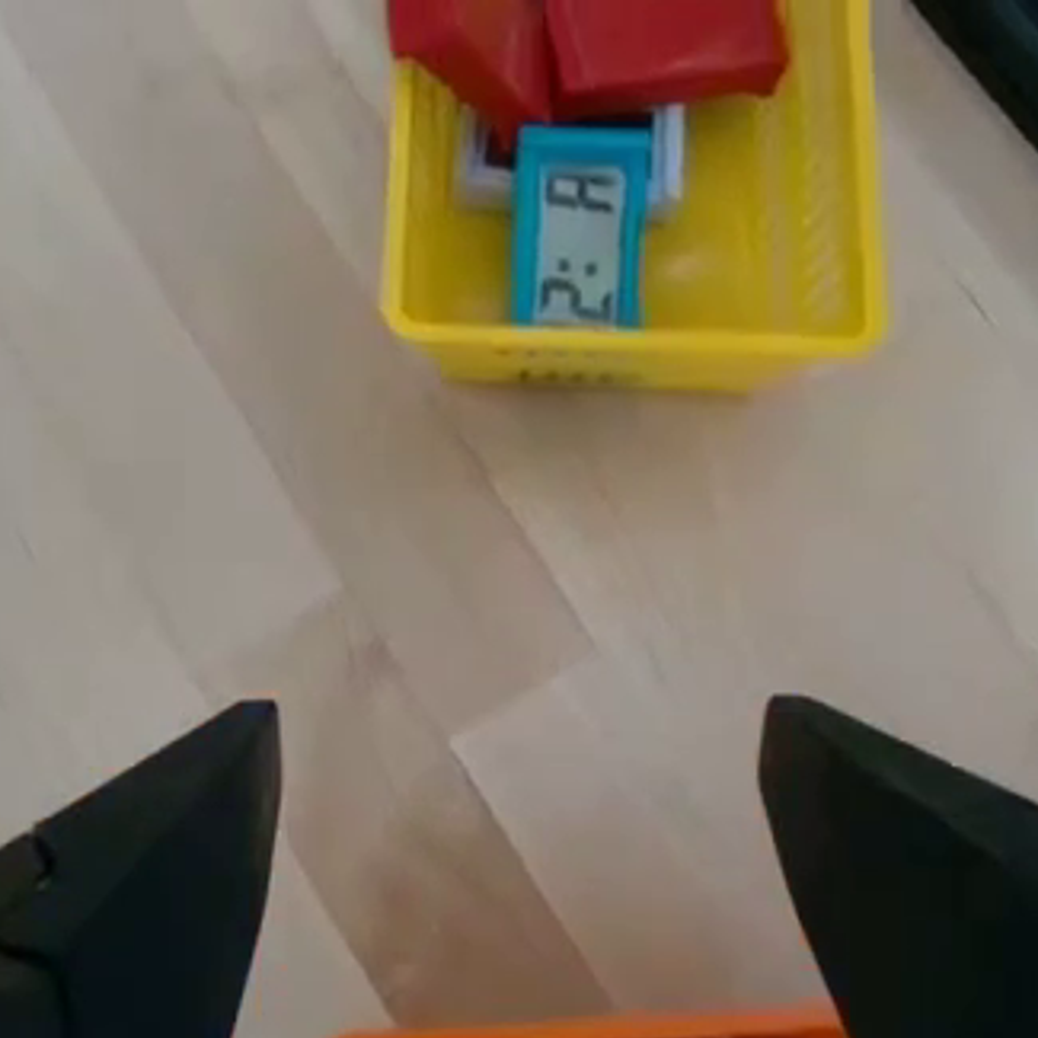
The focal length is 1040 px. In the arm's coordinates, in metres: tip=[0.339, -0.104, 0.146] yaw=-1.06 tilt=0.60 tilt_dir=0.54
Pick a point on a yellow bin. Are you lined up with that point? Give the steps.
Yellow bin: at (764, 285)
Where the gripper would land if it went straight down: (492, 792)
Error right in the image ≈ 0.077 m
Error up in the image ≈ 0.137 m
Image right, in the arm's axes = (cos(yaw), sin(yaw)) = (cos(-1.06), sin(-1.06)) = (0.489, -0.872)
Image up, in the arm's axes = (-sin(yaw), cos(yaw)) = (0.872, 0.489)
Move = error right · image right + error up · image up = 0.077 · (0.489, -0.872) + 0.137 · (0.872, 0.489) = (0.157, 0.000) m
Target = tip + move = (0.339, -0.104) + (0.157, 0.000) = (0.496, -0.104) m
Distance to move = √(0.157² + 0.000²) = 0.157 m
Lined up (within 0.02 m)? 0.157 ≥ 0.02, so no
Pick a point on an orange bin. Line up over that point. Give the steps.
Orange bin: at (784, 1036)
Where the gripper would land if it went straight down: (492, 792)
Error right in the image ≈ 0.057 m
Error up in the image ≈ -0.049 m
Image right, in the arm's axes = (cos(yaw), sin(yaw)) = (cos(-1.06), sin(-1.06)) = (0.489, -0.872)
Image up, in the arm's axes = (-sin(yaw), cos(yaw)) = (0.872, 0.489)
Move = error right · image right + error up · image up = 0.057 · (0.489, -0.872) + (-0.049) · (0.872, 0.489) = (-0.015, -0.074) m
Target = tip + move = (0.339, -0.104) + (-0.015, -0.074) = (0.324, -0.178) m
Distance to move = √((-0.015)² + (-0.074)²) = 0.076 m
Already lined up (within 0.02 m)? 0.076 ≥ 0.02, so no
